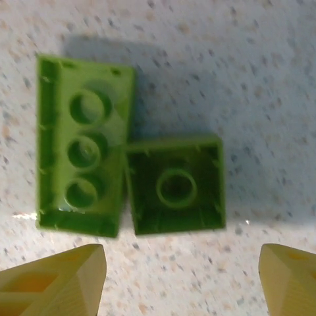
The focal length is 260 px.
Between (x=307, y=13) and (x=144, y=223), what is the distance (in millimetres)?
96

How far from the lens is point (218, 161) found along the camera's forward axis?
81mm

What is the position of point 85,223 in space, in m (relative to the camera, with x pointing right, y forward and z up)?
(-0.029, 0.104, -0.026)

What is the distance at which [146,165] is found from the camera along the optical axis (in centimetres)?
9.2

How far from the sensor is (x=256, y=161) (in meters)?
0.103

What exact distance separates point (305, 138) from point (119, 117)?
2.90 inches

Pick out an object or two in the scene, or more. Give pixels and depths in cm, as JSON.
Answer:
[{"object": "long light green plastic brick", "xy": [84, 171], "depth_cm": 10.1}, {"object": "square green brick", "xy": [176, 185], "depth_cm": 9.3}]

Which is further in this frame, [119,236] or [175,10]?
[119,236]

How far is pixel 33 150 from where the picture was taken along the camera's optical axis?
4.30 inches

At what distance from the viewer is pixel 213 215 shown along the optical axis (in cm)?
9.0

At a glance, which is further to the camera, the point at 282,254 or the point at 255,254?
the point at 255,254

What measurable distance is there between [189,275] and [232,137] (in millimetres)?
67

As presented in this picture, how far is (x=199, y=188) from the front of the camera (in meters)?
0.094

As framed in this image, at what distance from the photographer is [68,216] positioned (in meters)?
0.106

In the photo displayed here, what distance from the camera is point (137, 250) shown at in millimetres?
117

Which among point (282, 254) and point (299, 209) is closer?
point (282, 254)

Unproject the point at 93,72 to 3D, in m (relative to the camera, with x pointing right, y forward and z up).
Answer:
(-0.022, 0.091, 0.030)

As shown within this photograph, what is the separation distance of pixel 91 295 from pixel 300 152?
9.3cm
